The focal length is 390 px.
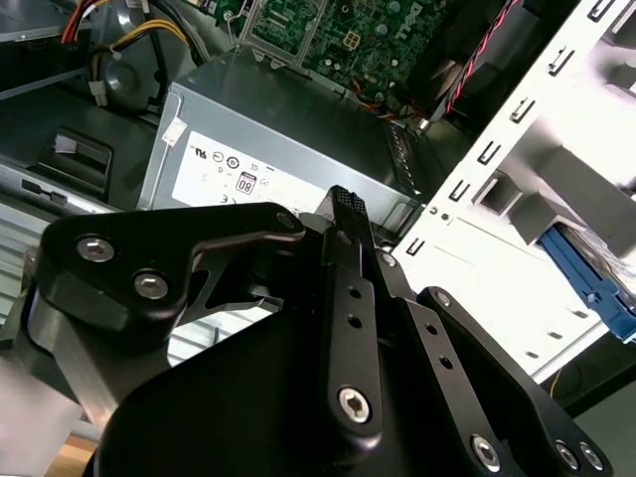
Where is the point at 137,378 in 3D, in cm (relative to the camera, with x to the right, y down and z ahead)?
(-3.0, 2.4, 6.6)

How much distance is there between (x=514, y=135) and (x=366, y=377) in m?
0.15

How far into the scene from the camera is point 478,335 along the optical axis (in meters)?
0.11

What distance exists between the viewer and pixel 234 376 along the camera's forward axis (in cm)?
6.9

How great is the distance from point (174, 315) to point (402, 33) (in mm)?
290

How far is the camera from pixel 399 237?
218mm

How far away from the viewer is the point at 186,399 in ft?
0.20

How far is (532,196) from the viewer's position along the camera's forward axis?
0.37 m

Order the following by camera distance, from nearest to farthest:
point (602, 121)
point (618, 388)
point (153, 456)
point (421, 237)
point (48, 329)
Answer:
point (153, 456) < point (48, 329) < point (421, 237) < point (602, 121) < point (618, 388)

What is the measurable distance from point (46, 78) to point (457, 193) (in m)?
0.29

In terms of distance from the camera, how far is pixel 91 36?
31.0 cm

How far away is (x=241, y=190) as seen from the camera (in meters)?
0.21

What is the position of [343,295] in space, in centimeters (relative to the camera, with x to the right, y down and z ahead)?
(0.6, 1.4, 9.0)

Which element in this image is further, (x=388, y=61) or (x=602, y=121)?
(x=602, y=121)

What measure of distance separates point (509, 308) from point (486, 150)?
33.7cm

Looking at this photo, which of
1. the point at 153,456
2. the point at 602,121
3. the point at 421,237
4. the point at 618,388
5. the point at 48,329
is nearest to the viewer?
the point at 153,456

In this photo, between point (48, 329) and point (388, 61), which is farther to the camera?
point (388, 61)

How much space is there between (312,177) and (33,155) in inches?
6.63

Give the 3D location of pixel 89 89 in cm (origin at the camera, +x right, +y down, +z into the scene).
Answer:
(-19.1, -12.3, 32.7)

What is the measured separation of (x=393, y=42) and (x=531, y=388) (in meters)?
0.27

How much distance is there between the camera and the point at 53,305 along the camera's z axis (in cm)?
7.0

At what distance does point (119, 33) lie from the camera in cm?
31.3

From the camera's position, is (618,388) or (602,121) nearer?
(602,121)
